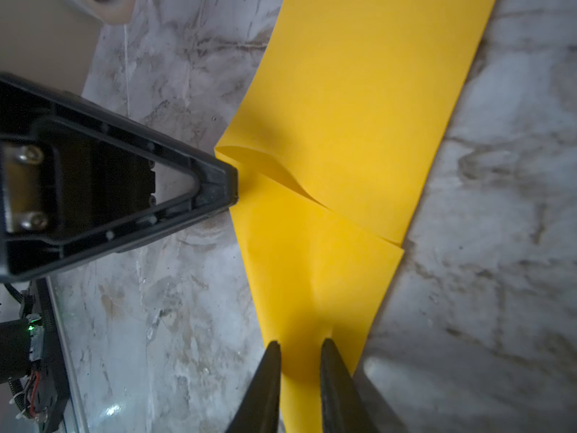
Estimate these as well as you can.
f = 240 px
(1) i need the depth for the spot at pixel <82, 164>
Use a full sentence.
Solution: Looking through the camera, the spot at pixel <82, 164> is about 100 mm away.
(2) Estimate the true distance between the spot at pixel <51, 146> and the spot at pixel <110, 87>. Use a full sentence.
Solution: From the spot at pixel <51, 146> to the spot at pixel <110, 87> it is 236 mm.
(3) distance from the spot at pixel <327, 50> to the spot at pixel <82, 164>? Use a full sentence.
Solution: The straight-line distance between the spot at pixel <327, 50> and the spot at pixel <82, 164> is 110 mm.
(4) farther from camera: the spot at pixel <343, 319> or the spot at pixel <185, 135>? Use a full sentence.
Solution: For the spot at pixel <343, 319> versus the spot at pixel <185, 135>, the deeper object is the spot at pixel <185, 135>.
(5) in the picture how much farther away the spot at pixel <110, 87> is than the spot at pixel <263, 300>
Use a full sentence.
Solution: Taking the spot at pixel <263, 300> as the reference, the spot at pixel <110, 87> is farther away by 162 mm.
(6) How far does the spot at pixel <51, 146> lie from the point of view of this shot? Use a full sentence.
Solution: The distance from the camera to the spot at pixel <51, 146> is 92 mm.
